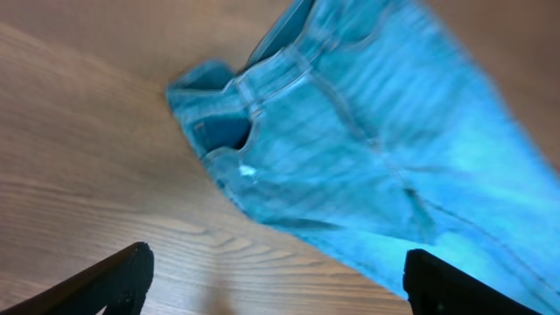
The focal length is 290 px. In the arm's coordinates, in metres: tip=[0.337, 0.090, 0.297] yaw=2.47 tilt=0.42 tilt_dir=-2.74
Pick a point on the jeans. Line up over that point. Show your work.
Jeans: at (360, 143)
Going straight down, the gripper lands at: (233, 163)
Error right in the image ≈ 0.176 m
Error up in the image ≈ 0.029 m
Image right, in the arm's axes = (cos(yaw), sin(yaw)) = (cos(2.47), sin(2.47)) = (-0.783, 0.622)
Image up, in the arm's axes = (-sin(yaw), cos(yaw)) = (-0.622, -0.783)
Move = error right * image right + error up * image up = 0.176 * (-0.783, 0.622) + 0.029 * (-0.622, -0.783) = (-0.156, 0.087) m
Target = tip + move = (0.337, 0.090) + (-0.156, 0.087) = (0.181, 0.177) m
Length of the move = sqrt((-0.156)^2 + 0.087^2) = 0.179 m
Lined up to begin with (within 0.02 m)? 0.179 >= 0.02, so no
